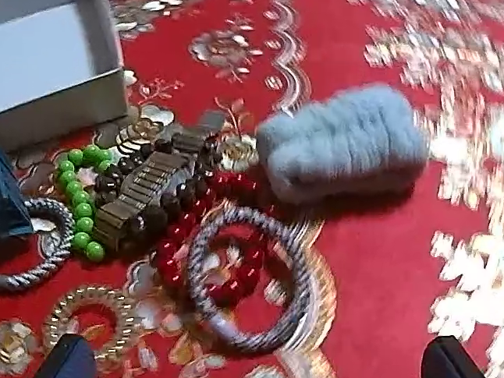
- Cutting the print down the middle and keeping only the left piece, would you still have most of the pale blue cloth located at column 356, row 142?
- no
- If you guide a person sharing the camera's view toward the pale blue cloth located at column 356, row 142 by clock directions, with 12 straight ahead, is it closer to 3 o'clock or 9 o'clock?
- 3 o'clock
